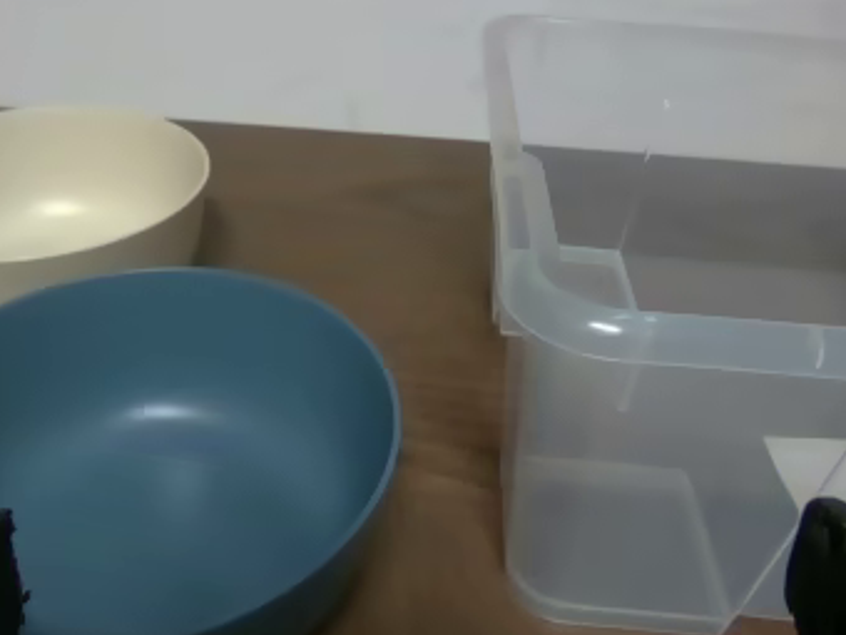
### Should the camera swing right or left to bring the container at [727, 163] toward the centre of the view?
Right.

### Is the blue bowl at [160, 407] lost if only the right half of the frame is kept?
Yes.

